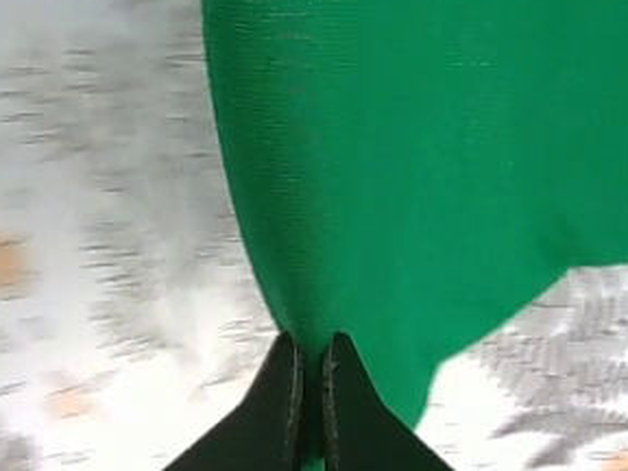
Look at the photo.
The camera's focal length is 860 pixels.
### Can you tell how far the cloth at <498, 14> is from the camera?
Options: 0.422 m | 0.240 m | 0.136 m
0.240 m

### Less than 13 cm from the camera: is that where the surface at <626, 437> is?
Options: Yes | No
No

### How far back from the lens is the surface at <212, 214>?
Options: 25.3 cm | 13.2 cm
25.3 cm

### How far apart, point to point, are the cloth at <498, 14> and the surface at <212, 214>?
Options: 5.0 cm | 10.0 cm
10.0 cm

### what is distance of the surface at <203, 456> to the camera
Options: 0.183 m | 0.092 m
0.092 m

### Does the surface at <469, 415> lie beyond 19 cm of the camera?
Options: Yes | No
Yes

